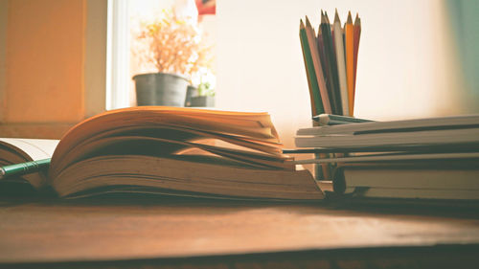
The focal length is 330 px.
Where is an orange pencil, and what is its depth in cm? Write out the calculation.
Pixel: (350, 61)
Endpoints: (349, 12), (352, 115)
Size in the image = √((352 − 349)² + (115 − 12)²) = 103 px
True size ≈ 11.0 cm
Distance = focal length × true size / size in the image = 330 × 11.0 / 103 = 35.2 cm
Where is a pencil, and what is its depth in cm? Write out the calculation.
Pixel: (341, 64)
Endpoints: (336, 10), (346, 115)
Size in the image = √((346 − 336)² + (115 − 10)²) = 105 px
True size ≈ 11.1 cm
Distance = focal length × true size / size in the image = 330 × 11.1 / 105 = 34.9 cm
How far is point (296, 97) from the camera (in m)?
0.490
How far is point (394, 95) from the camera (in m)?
0.467
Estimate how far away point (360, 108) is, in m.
0.473
